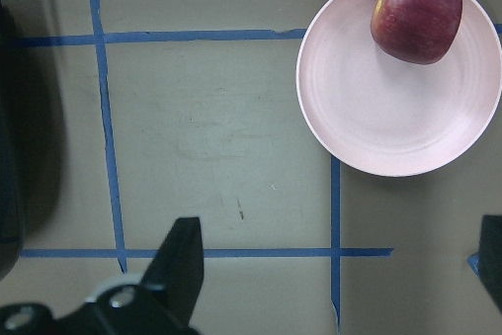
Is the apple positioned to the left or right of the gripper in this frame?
Right.
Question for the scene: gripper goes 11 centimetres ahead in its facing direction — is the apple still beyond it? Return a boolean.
True
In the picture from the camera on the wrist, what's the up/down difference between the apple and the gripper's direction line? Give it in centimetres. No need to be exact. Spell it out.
Up: seven centimetres.
